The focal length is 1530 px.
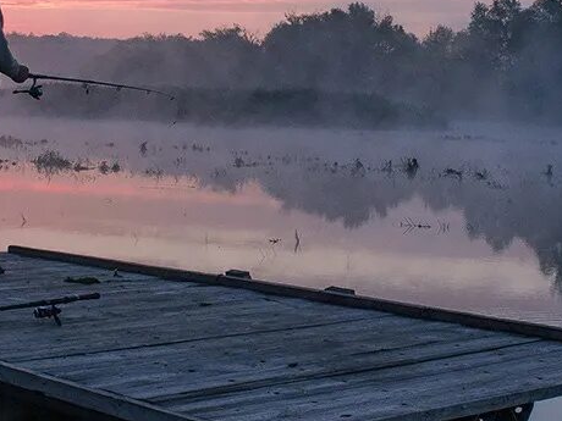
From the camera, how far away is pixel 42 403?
6.01 meters

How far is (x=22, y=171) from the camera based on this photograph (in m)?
26.9

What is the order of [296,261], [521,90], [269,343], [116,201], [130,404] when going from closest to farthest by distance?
[130,404]
[269,343]
[296,261]
[116,201]
[521,90]

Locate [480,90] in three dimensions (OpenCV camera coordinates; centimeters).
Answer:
(753, -450, 5744)

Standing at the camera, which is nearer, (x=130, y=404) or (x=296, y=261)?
(x=130, y=404)

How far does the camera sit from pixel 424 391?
603 cm

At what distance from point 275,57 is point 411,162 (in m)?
39.6

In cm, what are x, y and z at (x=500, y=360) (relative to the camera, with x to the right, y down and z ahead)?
(96, 66, 675)

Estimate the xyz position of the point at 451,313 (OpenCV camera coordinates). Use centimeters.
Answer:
(88, 53, 789)

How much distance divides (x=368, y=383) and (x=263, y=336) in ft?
4.02

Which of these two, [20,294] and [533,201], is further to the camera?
[533,201]

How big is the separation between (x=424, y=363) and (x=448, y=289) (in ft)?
25.5

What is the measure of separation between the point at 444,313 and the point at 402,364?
4.10 feet

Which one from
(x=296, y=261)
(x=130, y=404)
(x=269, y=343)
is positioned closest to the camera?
(x=130, y=404)

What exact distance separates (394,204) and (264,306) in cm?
1468

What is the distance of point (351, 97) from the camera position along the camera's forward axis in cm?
5080

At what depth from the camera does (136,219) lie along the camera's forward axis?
19457 millimetres

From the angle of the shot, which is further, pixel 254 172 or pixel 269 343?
pixel 254 172

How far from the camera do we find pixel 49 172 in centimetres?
2672

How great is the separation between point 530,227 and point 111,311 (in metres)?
13.2

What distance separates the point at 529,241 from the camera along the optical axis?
1887 centimetres

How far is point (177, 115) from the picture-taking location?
169 feet

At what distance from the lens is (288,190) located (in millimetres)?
24353
